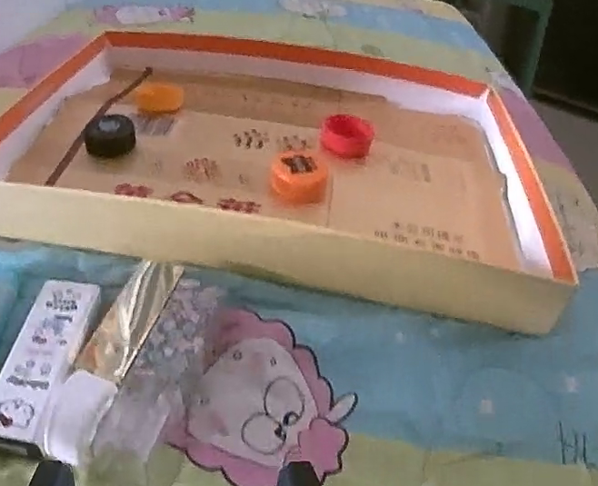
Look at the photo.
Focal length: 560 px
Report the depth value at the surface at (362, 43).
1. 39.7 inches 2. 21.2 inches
2. 21.2 inches
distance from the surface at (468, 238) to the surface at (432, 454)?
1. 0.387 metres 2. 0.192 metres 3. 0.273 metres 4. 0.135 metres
4. 0.135 metres
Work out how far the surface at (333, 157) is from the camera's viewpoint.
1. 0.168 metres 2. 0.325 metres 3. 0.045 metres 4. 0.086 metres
2. 0.325 metres
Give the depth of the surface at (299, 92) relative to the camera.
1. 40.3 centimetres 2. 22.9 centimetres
1. 40.3 centimetres
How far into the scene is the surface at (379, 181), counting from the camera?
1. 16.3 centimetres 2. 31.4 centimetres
2. 31.4 centimetres
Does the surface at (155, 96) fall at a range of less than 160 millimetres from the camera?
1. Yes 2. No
2. No
